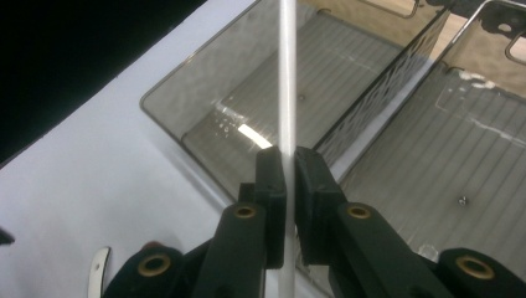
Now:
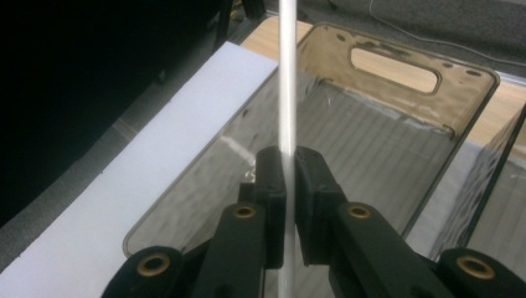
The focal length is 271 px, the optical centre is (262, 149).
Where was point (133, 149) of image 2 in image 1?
[147, 59]
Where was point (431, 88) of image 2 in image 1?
[410, 11]
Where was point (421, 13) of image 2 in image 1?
out of view
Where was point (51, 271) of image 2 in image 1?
[71, 148]
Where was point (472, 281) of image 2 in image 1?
on the gripper
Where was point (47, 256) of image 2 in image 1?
[68, 138]
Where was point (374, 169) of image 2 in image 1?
[354, 80]
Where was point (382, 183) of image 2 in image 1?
[359, 90]
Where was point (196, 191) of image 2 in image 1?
[202, 80]
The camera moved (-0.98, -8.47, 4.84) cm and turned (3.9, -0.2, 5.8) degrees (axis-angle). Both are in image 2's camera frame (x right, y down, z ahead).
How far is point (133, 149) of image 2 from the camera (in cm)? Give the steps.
In image 1: (147, 59)
Lens distortion: small
Without the rotation = (147, 59) rotated by (-3.9, 0.2, -5.8) degrees = (143, 91)
Disparity in y = 91 - 149 = -58 px
Pixels from centre = 91 - 149 = -58 px
Depth = (focal length · move down - pixels from centre · move ahead) / disparity = (271 · (-8.47) - (-58) · 4.84) / (-58) = (-2295.37 - (-280.72)) / (-58) = -2014.65 / (-58) = 34.7 cm
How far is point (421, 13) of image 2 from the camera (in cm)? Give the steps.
In image 1: out of view, so can't triangulate
Estimated depth ≈ 121.4 cm
